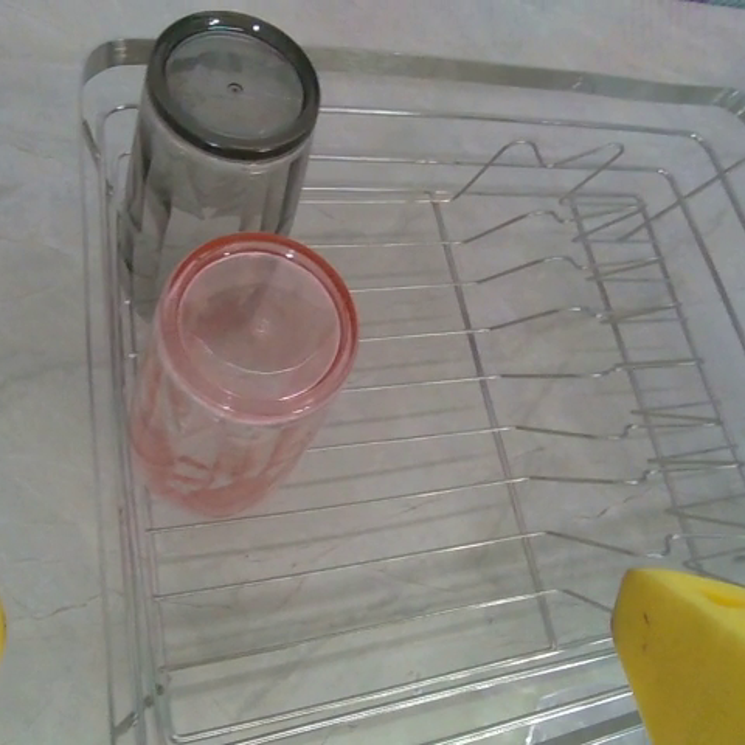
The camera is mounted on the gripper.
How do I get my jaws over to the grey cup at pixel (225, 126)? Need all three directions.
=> Left 2.5 centimetres / up 5.8 centimetres / forward 14.6 centimetres
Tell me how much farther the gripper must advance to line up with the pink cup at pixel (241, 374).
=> 8.9 centimetres
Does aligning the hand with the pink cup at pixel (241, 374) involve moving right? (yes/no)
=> No
